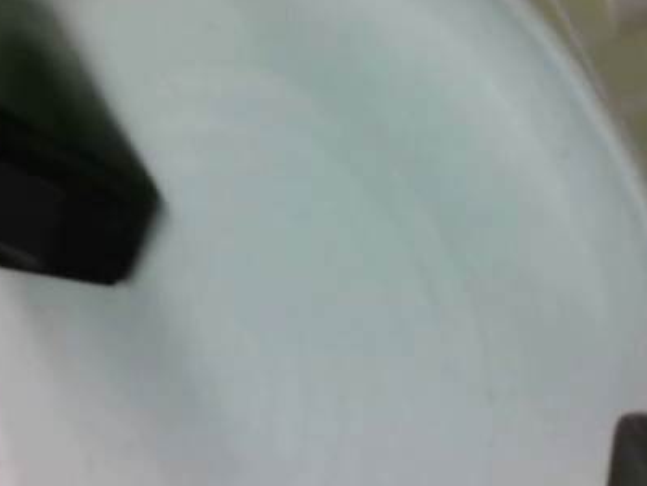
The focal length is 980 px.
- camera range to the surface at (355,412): 6 inches
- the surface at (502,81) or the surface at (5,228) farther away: the surface at (5,228)
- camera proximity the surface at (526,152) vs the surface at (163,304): the surface at (526,152)
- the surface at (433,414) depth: 6 inches
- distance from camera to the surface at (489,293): 6 inches
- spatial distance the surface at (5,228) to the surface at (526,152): 4 inches
